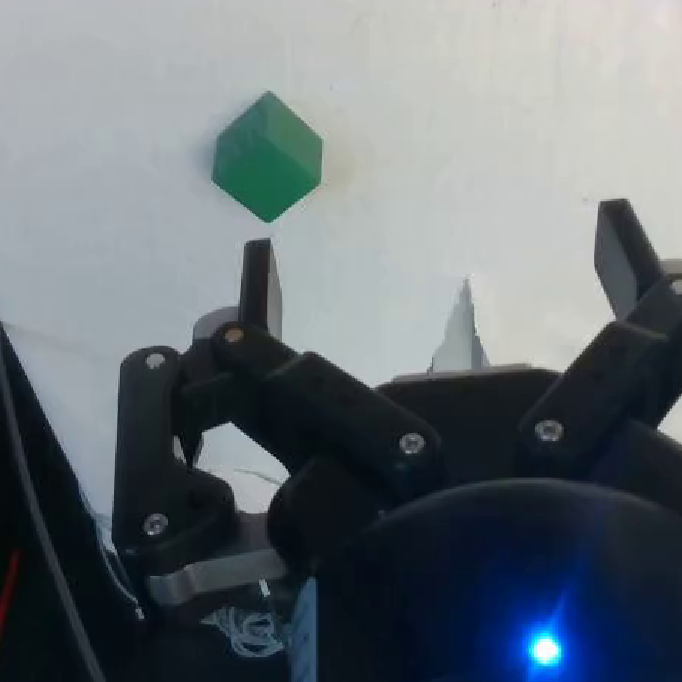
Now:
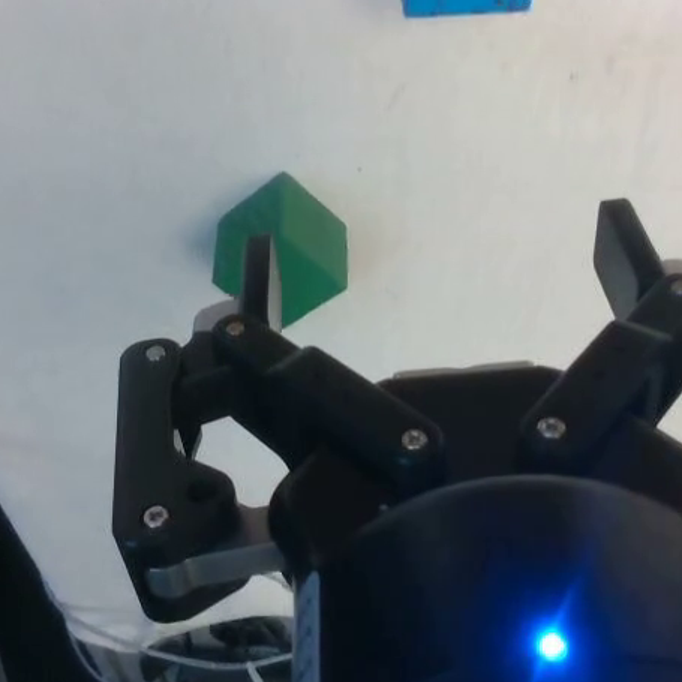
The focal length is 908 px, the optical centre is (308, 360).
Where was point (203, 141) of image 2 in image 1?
[203, 65]
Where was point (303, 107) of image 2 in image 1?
[282, 33]
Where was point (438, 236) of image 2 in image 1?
[400, 148]
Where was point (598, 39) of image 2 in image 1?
out of view
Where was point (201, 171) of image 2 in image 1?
[202, 92]
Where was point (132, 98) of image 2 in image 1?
[146, 28]
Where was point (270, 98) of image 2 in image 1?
[255, 26]
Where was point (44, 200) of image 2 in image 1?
[77, 119]
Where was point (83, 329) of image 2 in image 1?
[110, 237]
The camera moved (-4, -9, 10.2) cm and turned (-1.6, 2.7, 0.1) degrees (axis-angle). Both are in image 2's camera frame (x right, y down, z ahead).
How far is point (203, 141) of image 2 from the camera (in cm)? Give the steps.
In image 1: (203, 65)
Lens distortion: small
Corrected for the turn = (203, 65) rotated by (1.6, -2.7, -0.1) degrees = (158, 35)
Parallax in y = 35 - 141 = -106 px
Pixels from centre = 35 - 360 = -325 px
Depth = (focal length · move down - pixels from centre · move ahead) / parallax = (908 · (-9) - (-325) · 10.2) / (-106) = (-8172 - (-3315)) / (-106) = -4857 / (-106) = 45.8 cm
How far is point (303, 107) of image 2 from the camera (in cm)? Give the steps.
In image 1: (282, 33)
Lens distortion: small
Corrected for the turn = (282, 33) rotated by (1.6, -2.7, -0.1) degrees = (238, 3)
Parallax in y = 3 - 107 = -104 px
Pixels from centre = 3 - 360 = -357 px
Depth = (focal length · move down - pixels from centre · move ahead) / parallax = (908 · (-9) - (-357) · 10.2) / (-104) = (-8172 - (-3641.4)) / (-104) = -4530.6 / (-104) = 43.6 cm
